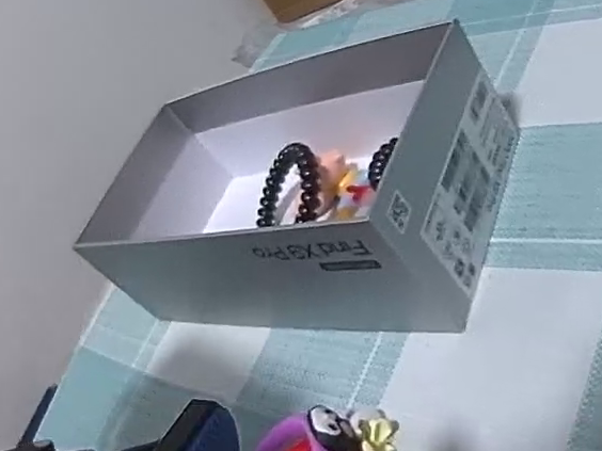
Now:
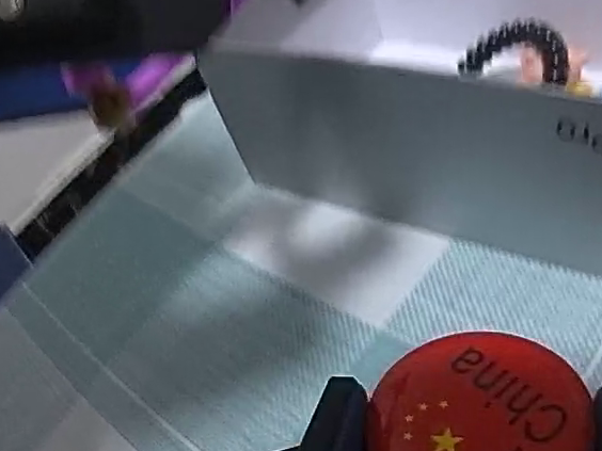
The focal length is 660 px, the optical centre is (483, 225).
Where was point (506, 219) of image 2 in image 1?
[282, 309]
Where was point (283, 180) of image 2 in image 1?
[170, 315]
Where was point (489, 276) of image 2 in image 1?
[292, 349]
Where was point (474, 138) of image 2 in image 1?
[227, 268]
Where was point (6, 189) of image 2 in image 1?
[47, 354]
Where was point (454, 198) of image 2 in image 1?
[250, 304]
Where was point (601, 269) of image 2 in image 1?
[352, 325]
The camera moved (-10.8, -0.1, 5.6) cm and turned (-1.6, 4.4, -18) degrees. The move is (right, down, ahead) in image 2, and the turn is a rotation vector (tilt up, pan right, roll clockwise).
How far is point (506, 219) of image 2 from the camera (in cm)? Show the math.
In image 1: (282, 309)
Lens distortion: too large to triangulate
Estimated depth ≈ 18.4 cm
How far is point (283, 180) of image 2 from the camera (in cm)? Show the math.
In image 1: (170, 315)
Lens distortion: too large to triangulate
Estimated depth ≈ 22.5 cm
